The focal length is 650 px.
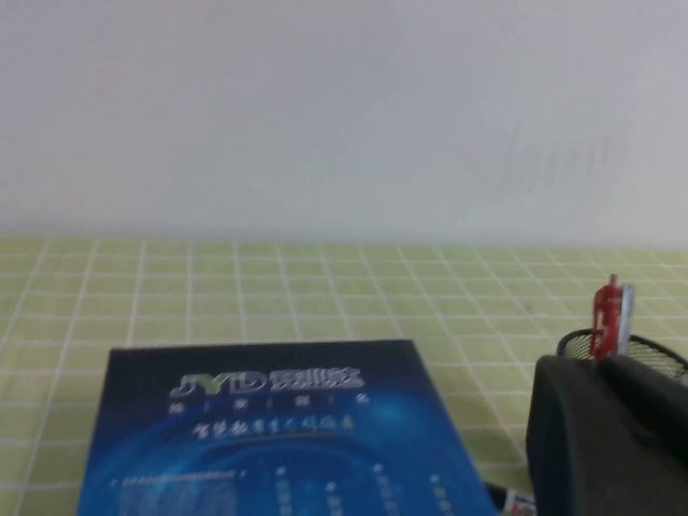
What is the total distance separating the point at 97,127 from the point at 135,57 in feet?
0.28

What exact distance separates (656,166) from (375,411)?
574 millimetres

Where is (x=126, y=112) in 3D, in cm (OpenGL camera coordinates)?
(-21.4, 15.7, -66.6)

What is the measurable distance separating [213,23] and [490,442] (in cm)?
45.7

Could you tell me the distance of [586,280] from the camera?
0.75 metres

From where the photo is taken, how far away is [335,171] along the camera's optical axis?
0.74m

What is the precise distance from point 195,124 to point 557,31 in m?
0.40

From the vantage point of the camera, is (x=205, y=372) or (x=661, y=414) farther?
(x=205, y=372)

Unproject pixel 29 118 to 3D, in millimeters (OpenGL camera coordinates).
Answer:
(-306, 148, -655)

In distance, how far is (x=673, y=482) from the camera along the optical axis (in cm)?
8.0

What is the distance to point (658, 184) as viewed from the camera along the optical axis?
81.2 cm

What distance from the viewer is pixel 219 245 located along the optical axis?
0.75 metres

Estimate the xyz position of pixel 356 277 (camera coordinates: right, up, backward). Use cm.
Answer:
(2.1, -1.2, -70.8)

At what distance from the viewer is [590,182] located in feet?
2.62

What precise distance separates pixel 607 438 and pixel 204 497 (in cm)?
29.1

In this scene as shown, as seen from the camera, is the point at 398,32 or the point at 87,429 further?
the point at 398,32

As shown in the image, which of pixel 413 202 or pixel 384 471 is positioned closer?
pixel 384 471

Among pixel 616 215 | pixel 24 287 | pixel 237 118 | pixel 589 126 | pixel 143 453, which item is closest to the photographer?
pixel 143 453

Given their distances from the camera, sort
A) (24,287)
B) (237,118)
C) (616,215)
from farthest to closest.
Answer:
(616,215) > (237,118) > (24,287)

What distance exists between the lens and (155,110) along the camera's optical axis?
0.67 meters

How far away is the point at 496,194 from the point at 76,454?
0.55 m

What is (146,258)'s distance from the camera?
0.70m

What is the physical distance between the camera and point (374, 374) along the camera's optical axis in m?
0.45
